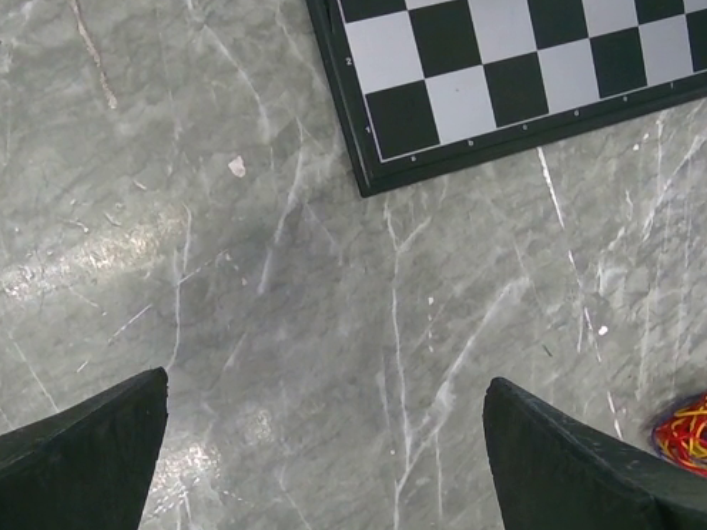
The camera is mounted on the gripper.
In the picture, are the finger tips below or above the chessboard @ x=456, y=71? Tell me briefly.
The finger tips appear below the chessboard @ x=456, y=71 in the picture.
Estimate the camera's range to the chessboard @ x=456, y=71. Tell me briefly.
30.2 centimeters, roughly.
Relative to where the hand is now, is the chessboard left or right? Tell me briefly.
Should be right.
